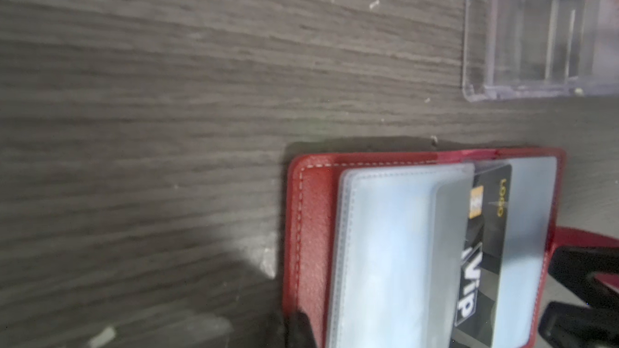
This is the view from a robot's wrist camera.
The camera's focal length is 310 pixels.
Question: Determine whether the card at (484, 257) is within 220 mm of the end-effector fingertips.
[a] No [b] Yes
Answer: [b]

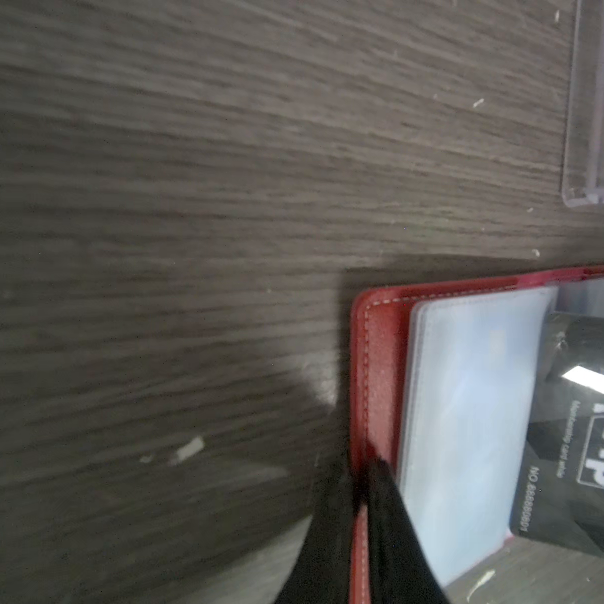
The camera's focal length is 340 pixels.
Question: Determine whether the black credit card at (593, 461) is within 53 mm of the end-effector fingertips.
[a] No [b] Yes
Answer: [a]

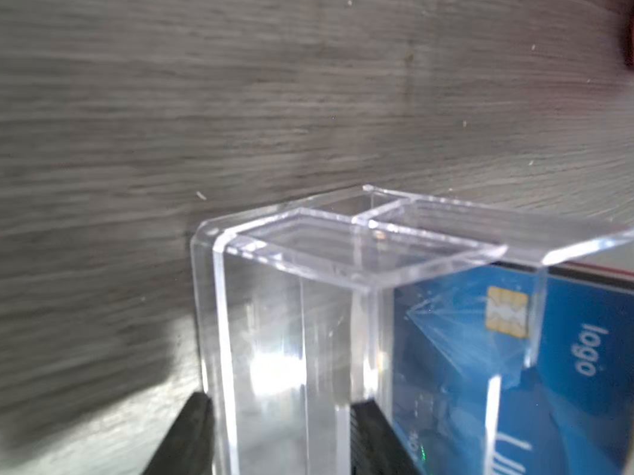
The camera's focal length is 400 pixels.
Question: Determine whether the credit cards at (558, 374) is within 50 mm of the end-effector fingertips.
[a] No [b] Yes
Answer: [a]

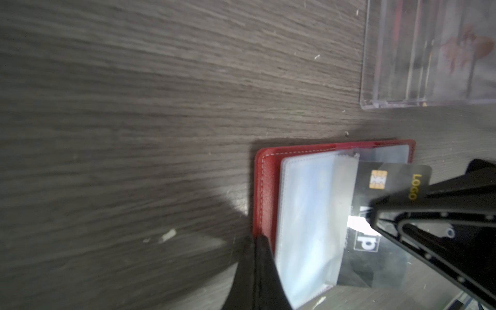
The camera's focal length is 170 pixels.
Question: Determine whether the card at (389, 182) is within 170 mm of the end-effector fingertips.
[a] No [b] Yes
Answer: [b]

